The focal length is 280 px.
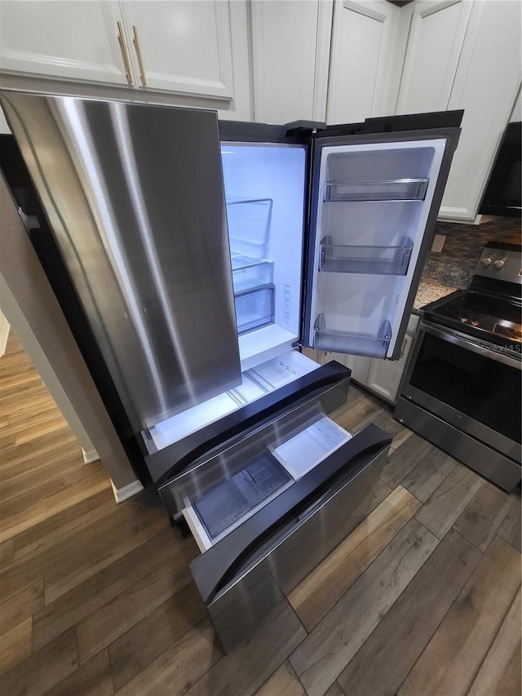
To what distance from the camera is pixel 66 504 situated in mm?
1536

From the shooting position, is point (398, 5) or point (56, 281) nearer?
point (56, 281)

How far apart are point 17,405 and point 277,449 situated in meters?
2.16

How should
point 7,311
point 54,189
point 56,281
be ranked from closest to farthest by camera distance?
point 54,189
point 56,281
point 7,311

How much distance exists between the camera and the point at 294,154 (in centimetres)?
109

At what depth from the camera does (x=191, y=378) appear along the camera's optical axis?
1.08 meters

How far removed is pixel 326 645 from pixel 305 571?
23 centimetres

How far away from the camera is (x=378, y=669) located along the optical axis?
100 cm

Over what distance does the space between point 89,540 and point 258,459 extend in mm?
942

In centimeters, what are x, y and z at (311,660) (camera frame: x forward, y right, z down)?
(102, 19, 116)

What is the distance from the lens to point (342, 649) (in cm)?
104

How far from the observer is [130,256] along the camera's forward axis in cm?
78

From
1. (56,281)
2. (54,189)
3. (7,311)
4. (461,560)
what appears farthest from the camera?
(461,560)

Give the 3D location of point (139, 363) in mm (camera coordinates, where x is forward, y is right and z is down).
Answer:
(938, -412, 53)

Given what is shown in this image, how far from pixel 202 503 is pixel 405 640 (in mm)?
940

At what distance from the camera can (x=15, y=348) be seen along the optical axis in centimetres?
292

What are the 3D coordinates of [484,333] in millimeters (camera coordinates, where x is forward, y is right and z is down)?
(1351, 1093, -72)

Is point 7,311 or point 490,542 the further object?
point 490,542

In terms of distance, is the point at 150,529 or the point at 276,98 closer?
the point at 276,98

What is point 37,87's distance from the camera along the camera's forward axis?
67cm

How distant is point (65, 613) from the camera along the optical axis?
114cm

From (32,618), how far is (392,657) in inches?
56.6

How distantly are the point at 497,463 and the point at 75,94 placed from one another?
7.61ft
